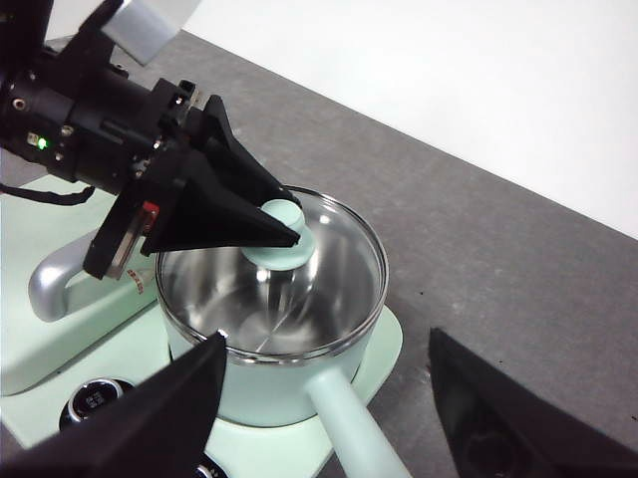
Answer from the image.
### the lid at (344, 254) less than 10 centimetres from the end effector fingertips
Answer yes or no.
no

### Looking at this photo, what's the depth of the pot at (270, 393) (centimeters)? Just the number.
27.9

### What left-right shift would put the TCP in line with the pot at (270, 393) (centimeters)? Just the number. Positive means left.
+3.6

